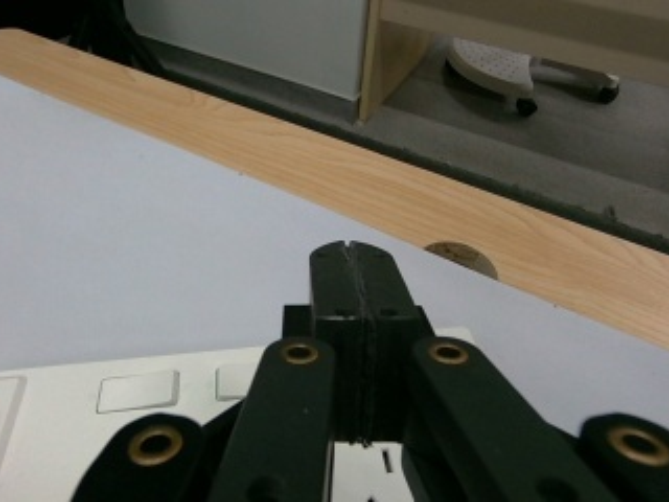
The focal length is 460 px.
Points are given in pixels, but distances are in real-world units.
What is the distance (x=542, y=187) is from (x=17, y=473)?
4.612ft

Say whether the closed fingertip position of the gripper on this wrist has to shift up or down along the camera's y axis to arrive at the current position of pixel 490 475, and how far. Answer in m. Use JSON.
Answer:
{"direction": "down", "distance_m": 0.018}

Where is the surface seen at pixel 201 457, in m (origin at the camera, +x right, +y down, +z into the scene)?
(-0.016, 0.025, 0.055)

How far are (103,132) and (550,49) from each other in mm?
1159

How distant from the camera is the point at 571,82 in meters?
1.78

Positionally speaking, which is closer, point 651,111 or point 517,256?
point 517,256

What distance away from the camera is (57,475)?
0.480 ft

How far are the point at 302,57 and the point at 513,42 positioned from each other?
0.62 metres

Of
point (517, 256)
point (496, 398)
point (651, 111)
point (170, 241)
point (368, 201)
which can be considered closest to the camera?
point (496, 398)

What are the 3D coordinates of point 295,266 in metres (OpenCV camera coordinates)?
(-0.021, 0.009, 0.248)

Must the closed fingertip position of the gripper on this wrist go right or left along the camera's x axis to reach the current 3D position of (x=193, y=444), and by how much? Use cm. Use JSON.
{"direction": "left", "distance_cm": 2.0}

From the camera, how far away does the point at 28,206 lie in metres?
0.27

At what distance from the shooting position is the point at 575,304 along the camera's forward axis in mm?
270

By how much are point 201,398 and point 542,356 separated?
15.7cm

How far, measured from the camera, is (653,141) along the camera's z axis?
5.042 ft

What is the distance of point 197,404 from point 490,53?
177.1 centimetres

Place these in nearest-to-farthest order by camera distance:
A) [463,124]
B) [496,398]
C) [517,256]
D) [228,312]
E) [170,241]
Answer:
[496,398], [228,312], [170,241], [517,256], [463,124]

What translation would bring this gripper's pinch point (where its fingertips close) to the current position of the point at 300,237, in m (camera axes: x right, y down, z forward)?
(-0.023, -0.014, 0.151)

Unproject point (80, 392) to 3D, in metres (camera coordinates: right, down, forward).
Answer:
(-0.096, 0.053, 0.166)

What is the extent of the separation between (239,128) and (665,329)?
1.050 ft

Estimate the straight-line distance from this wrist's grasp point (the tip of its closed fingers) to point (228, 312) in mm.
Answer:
127

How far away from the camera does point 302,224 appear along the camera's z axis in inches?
10.65

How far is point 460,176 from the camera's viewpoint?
135.1cm

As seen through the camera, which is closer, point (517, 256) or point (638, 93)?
point (517, 256)

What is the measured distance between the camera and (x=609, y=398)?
0.21m

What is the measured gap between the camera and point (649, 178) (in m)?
1.40

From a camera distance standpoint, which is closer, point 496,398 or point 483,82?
point 496,398
